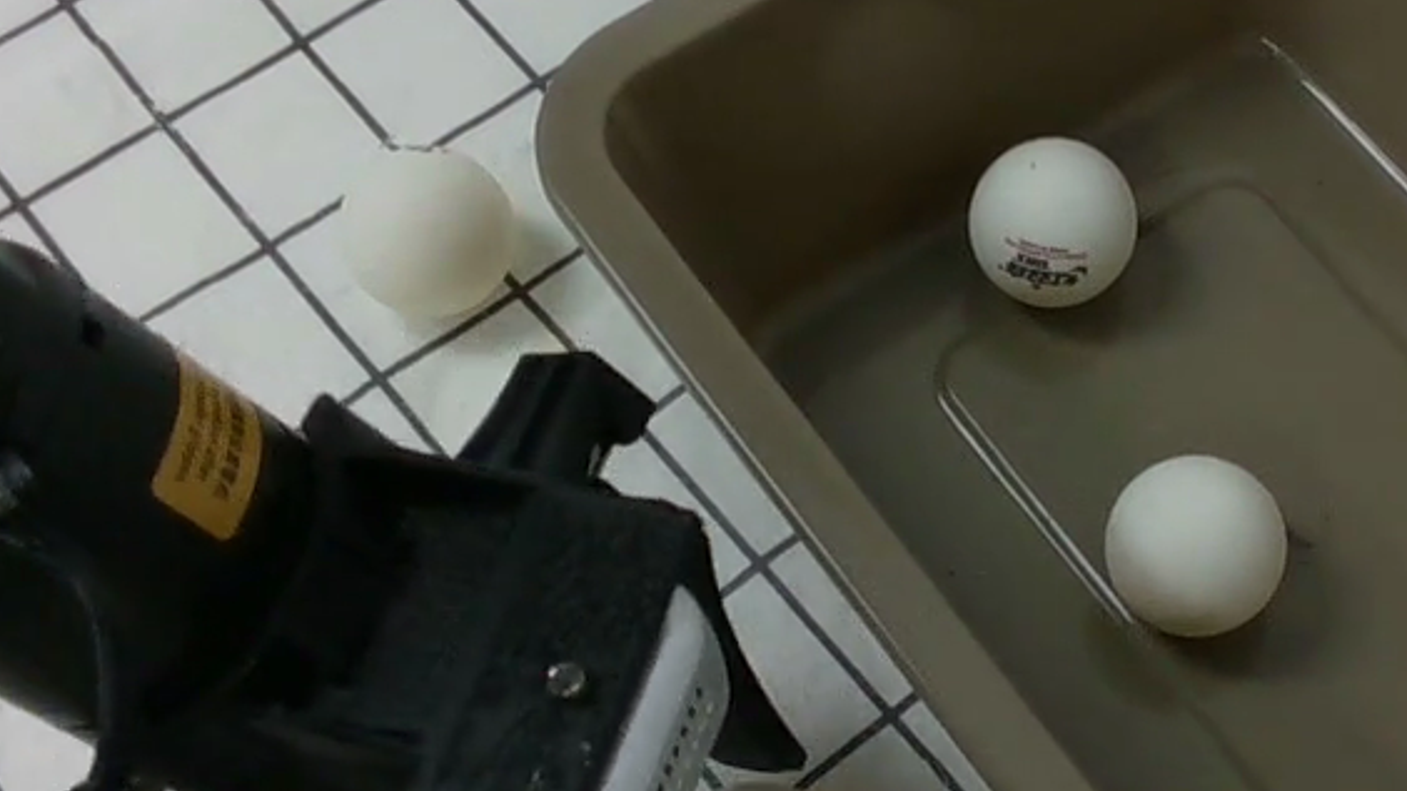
Would you mind estimating how wide the logo ball at (1049,220) is? Answer: about 4.0 cm
Tell me the distance from the viewpoint to the logo ball at (1049,220). Answer: about 53.0 cm
From where this photo was taken, how far away is the box at (580,126)? Answer: about 47.1 cm
Say how far the logo ball at (1049,220) is from the box at (580,126). Answer: about 11.5 cm
